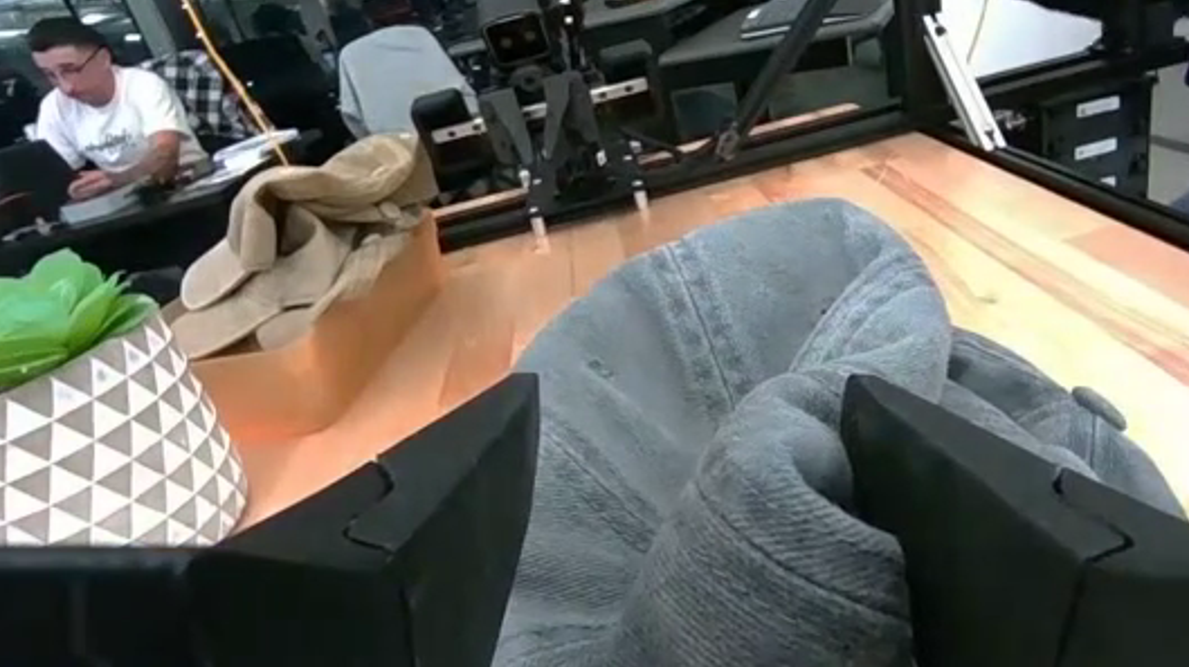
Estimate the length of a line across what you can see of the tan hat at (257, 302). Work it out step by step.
Real size ≈ 13.3 cm
Endpoints: (204, 356), (332, 227)
Size in pixels = sqrt((332 - 204)^2 + (356 - 227)^2) = 182 px
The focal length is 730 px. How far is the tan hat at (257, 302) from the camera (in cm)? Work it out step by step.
Depth = focal length * real size / size in pixels = 730 * 13.3 / 182 = 53.3 cm
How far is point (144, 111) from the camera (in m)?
2.288
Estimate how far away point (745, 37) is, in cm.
130.4
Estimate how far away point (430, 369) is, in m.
0.525
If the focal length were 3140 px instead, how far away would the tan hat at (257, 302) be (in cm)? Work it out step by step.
Depth = focal length * real size / size in pixels = 3140 * 13.3 / 182 = 229.5 cm
